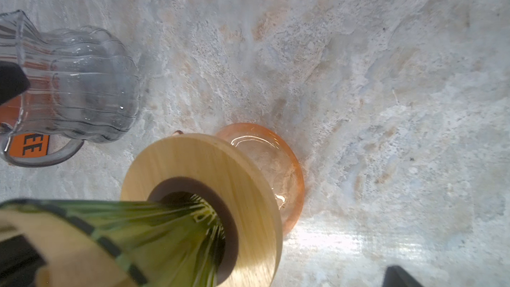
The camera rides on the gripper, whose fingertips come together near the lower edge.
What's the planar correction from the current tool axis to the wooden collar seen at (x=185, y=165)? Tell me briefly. Shift 44 millimetres left and 22 millimetres up.
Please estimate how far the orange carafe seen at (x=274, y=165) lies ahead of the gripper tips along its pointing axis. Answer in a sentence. Moving straight along its axis, the tool tip reaches the level of the orange carafe seen at (x=274, y=165) after 122 millimetres.
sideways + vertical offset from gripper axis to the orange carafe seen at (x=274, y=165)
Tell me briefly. The gripper should go 4 millimetres right and 27 millimetres down.
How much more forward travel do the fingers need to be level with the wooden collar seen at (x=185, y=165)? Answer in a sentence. The approach-axis offset between the TCP and the wooden collar seen at (x=185, y=165) is 45 millimetres.
